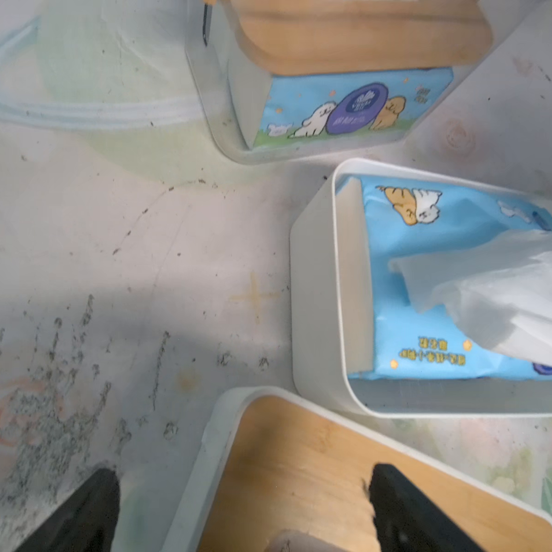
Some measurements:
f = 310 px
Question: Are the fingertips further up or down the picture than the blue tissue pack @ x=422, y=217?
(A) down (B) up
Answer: A

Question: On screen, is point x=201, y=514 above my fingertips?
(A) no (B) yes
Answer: A

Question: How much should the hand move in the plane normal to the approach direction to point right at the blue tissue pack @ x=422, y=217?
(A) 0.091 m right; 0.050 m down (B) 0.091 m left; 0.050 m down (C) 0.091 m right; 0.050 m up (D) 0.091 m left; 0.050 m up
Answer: C

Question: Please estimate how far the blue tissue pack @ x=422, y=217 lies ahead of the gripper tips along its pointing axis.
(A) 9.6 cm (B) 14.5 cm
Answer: A

